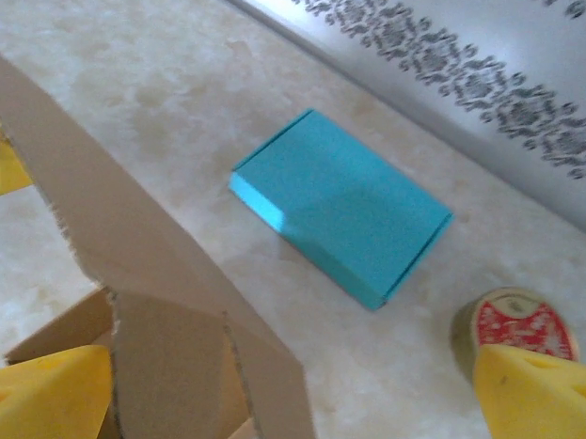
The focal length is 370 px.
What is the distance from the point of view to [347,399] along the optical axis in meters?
0.316

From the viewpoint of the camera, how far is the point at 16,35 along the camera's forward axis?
1.531 ft

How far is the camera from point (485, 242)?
411 mm

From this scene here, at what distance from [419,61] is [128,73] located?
0.361m

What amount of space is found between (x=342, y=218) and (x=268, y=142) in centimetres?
11.7

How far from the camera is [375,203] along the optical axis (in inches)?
14.86

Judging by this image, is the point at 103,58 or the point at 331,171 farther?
the point at 103,58

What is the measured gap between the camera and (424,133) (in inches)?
18.77

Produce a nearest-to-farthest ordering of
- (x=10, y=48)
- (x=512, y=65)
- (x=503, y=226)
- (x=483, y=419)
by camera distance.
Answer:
1. (x=483, y=419)
2. (x=512, y=65)
3. (x=503, y=226)
4. (x=10, y=48)

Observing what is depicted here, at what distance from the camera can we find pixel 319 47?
530mm

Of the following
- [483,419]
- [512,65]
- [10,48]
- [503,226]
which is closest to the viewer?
[483,419]

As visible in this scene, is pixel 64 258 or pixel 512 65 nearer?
pixel 64 258

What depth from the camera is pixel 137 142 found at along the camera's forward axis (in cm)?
41.3

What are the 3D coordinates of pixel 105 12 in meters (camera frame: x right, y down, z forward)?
(-0.258, -0.285, 0.508)

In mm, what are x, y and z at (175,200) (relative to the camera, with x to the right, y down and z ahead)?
(-122, -20, 385)

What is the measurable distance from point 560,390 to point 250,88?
46.5 centimetres

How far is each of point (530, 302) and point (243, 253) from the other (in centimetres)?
27.5

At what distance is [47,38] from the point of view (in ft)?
1.547

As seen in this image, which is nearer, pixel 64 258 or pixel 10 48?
pixel 64 258

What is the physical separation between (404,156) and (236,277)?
25.3 centimetres

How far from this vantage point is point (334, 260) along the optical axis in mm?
346

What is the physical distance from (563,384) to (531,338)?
30.9 cm

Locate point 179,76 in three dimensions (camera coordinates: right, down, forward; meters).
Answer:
(-0.144, -0.181, 0.469)
